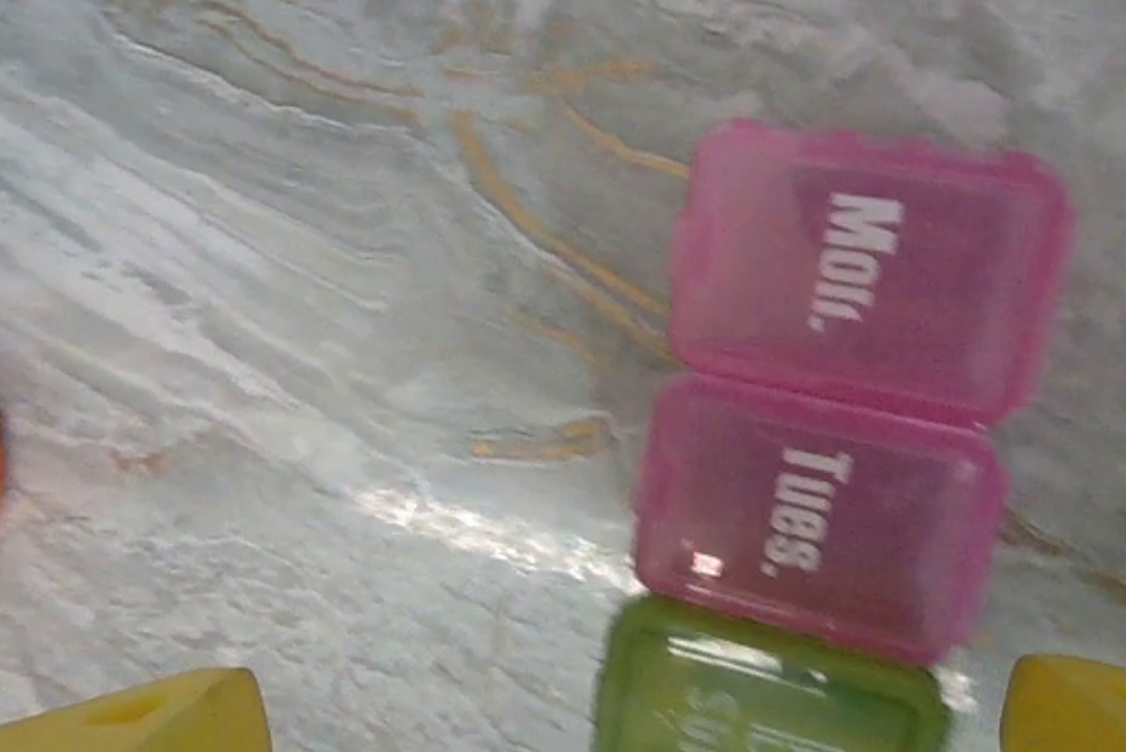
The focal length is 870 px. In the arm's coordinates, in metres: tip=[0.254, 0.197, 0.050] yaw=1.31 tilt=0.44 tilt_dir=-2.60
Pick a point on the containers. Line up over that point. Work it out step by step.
Containers: pixel (823, 511)
Going straight down, the gripper lands at: (671, 648)
Offset right in the picture ~ 0.019 m
Offset up in the picture ~ 0.018 m
Picture right, in the arm's axes = (cos(yaw), sin(yaw)) = (cos(1.31), sin(1.31)) = (0.258, 0.966)
Picture up, in the arm's axes = (-sin(yaw), cos(yaw)) = (-0.966, 0.258)
Move = offset right * picture right + offset up * picture up = 0.019 * (0.258, 0.966) + 0.018 * (-0.966, 0.258) = (-0.012, 0.023) m
New position = tip + move = (0.254, 0.197) + (-0.012, 0.023) = (0.242, 0.220) m
Length of the move = sqrt((-0.012)**2 + 0.023**2) = 0.026 m
Lined up before moving (within 0.02 m)? 0.026 >= 0.02, so no
